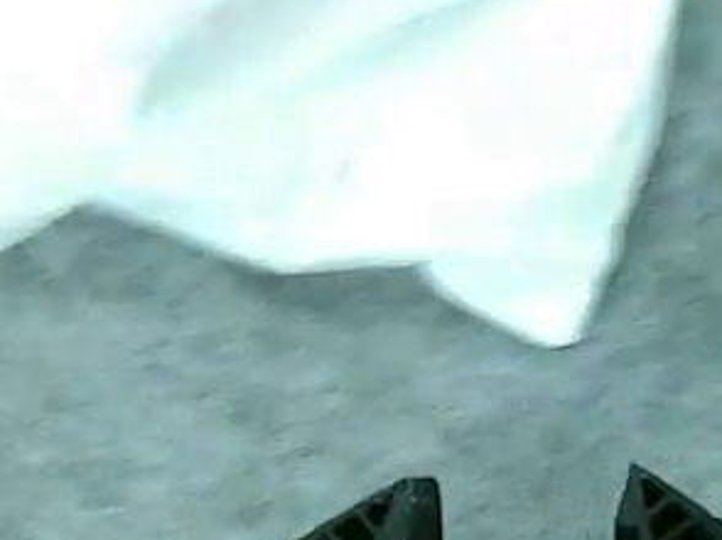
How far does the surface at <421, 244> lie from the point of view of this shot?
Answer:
0.150 m
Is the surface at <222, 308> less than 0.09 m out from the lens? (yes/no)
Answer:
no
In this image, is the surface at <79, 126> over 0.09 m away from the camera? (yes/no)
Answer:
yes
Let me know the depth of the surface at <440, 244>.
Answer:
0.151 m
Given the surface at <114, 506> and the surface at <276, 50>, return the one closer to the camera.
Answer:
the surface at <276, 50>
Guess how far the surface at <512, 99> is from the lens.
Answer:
0.149 m
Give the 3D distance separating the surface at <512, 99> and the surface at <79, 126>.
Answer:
0.054 m
